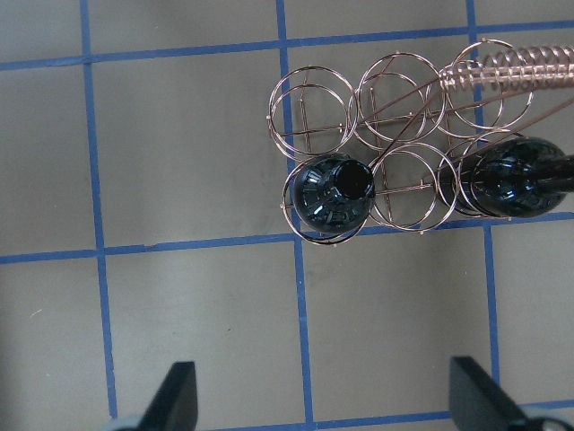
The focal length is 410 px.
Input: Range to the basket at pixel column 395, row 117 (m)? A rough figure will do. Leave out the unit.
Output: 0.52
Input: the depth at the point at column 118, row 327 (m)? A rough figure will do. Leave out the unit.
Output: 0.52
Input: How much distance separates the camera from the point at column 546, row 17 (m)? A rough figure will do. Leave out the unit.
Output: 0.52
Input: camera to the point at column 121, row 249 distance pls
[m] A rough figure will do. Leave out the unit.
Output: 0.52
Input: Compute the depth of the point at column 217, row 303 in camera coordinates. [m] A rough figure will do. Leave out the unit.
Output: 0.52
Input: Need depth of the point at column 116, row 240 from the camera. [m] A rough figure will do. Leave out the unit.
Output: 0.51
Input: How far is the point at column 116, row 240 located from the basket at pixel column 395, row 117 (m)? A rough figure will do. Leave out the unit.
Output: 0.38
Input: distance camera the point at column 260, row 26
[m] A rough figure will do. Leave out the unit.
Output: 0.51
